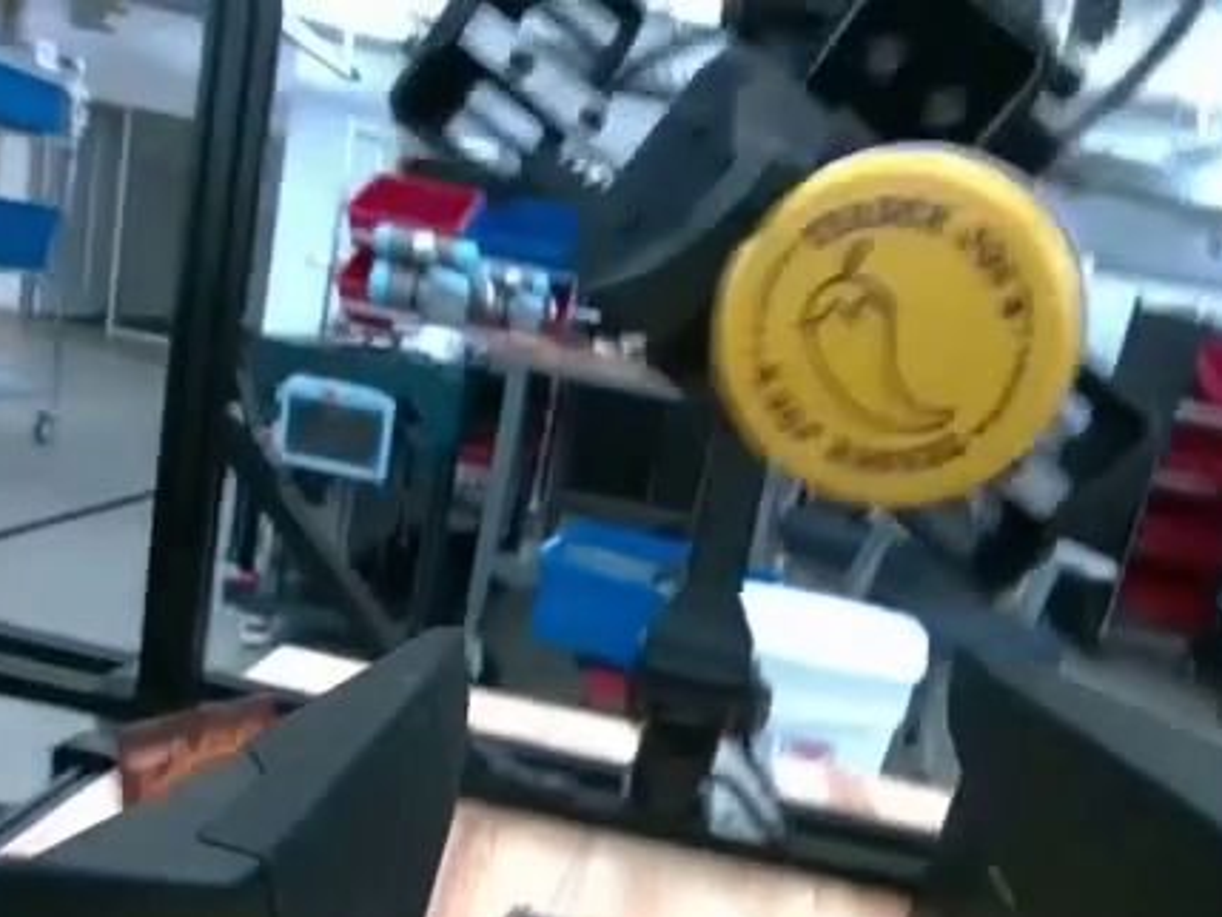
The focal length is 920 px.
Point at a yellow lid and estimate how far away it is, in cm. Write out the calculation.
Location: (898, 311)
Edge pixels: (773, 458), (1033, 198)
Size in the image = √((1033 − 773)² + (458 − 198)²) = 368 px
True size ≈ 4.8 cm
Distance = focal length × true size / size in the image = 920 × 4.8 / 368 = 12.0 cm
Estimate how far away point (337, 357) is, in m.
2.527
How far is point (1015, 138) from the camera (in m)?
0.210
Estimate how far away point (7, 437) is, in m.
4.220
